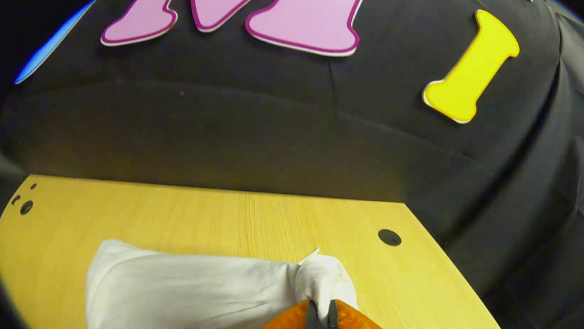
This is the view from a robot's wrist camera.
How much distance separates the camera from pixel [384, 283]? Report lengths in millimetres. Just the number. 300
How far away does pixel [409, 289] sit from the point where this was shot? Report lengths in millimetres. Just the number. 288
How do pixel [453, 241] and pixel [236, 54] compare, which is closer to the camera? pixel [236, 54]
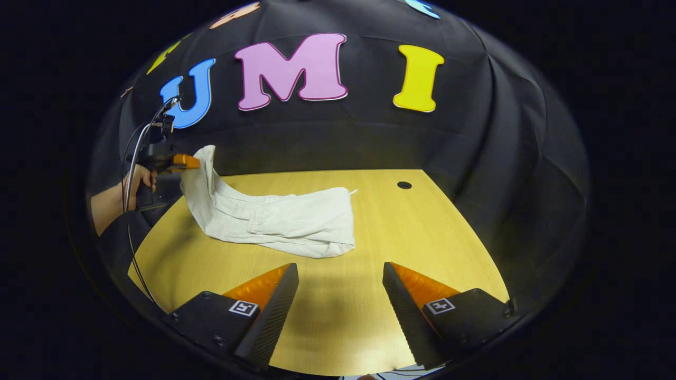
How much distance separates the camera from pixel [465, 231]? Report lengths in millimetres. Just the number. 358
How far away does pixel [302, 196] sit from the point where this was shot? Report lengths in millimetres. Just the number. 475
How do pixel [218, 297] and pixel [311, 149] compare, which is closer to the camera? pixel [218, 297]
